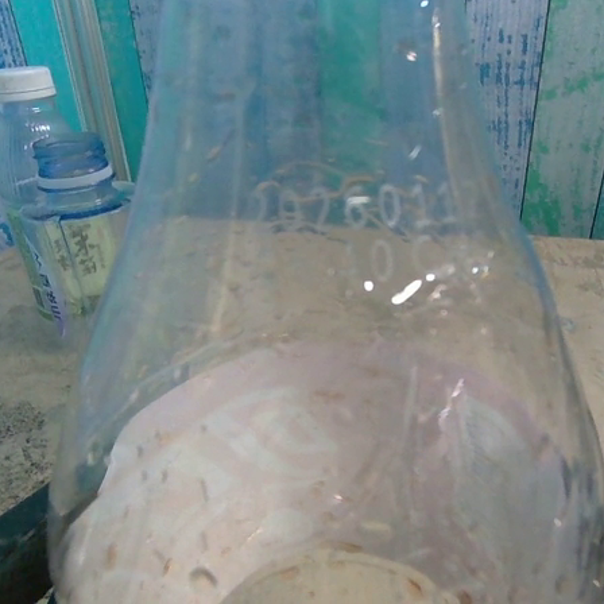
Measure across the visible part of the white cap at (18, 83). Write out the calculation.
Physical size ≈ 1.9 cm
Opposite edges: (18, 68), (20, 100)
Size in pixels = √((20 - 18)² + (100 - 68)²) = 32 px
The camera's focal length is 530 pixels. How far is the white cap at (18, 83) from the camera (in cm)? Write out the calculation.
Depth = focal length × physical size / size in pixels = 530 × 1.9 / 32 = 31.5 cm
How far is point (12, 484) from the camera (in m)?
0.291
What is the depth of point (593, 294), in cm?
45.5
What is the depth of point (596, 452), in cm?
29.3
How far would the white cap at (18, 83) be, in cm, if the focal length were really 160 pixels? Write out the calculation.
Depth = focal length × physical size / size in pixels = 160 × 1.9 / 32 = 9.5 cm
